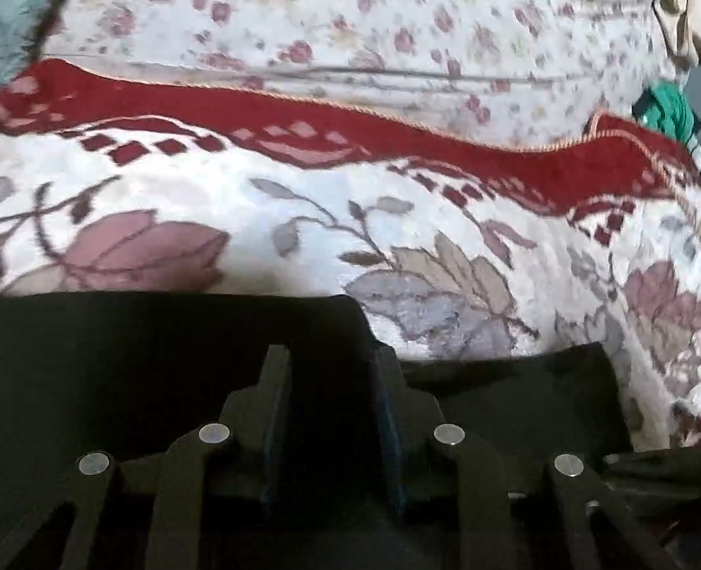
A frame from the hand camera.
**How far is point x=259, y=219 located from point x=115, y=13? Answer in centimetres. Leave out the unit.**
27.4

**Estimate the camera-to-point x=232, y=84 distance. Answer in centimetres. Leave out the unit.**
35.4

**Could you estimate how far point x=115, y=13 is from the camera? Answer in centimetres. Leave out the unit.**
26.4

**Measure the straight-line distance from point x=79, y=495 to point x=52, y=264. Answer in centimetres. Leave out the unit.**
15.9

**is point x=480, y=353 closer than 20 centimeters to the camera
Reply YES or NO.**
NO

